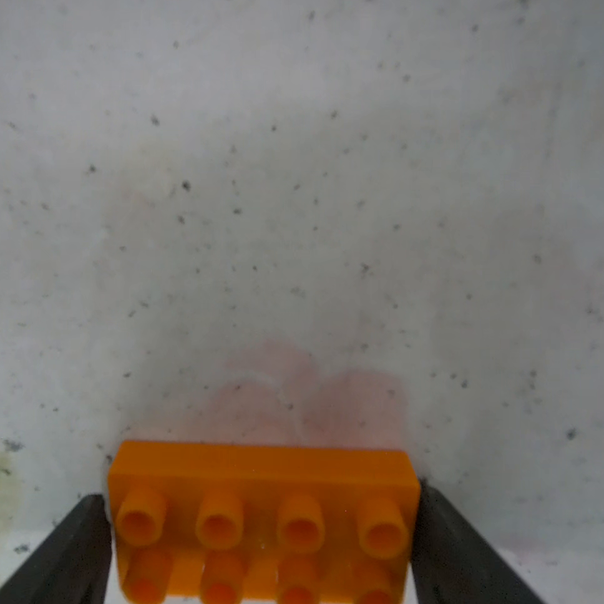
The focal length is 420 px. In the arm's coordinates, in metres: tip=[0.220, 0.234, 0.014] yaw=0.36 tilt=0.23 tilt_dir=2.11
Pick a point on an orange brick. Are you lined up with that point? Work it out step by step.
Orange brick: pixel (264, 467)
Spot straight below the gripper: (257, 516)
Error right in the picture ≈ 0.001 m
Error up in the picture ≈ 0.015 m
Picture right, in the arm's axes = (cos(yaw), sin(yaw)) = (cos(0.36), sin(0.36)) = (0.936, 0.352)
Picture up, in the arm's axes = (-sin(yaw), cos(yaw)) = (-0.352, 0.936)
Move = error right × picture right + error up × picture up = 0.001 × (0.936, 0.352) + 0.015 × (-0.352, 0.936) = (-0.004, 0.014) m
Goal = tip + move = (0.220, 0.234) + (-0.004, 0.014) = (0.216, 0.248) m
Length of the move = √((-0.004)² + 0.014²) = 0.015 m
Lined up (within 0.02 m)? 0.015 < 0.02, so yes
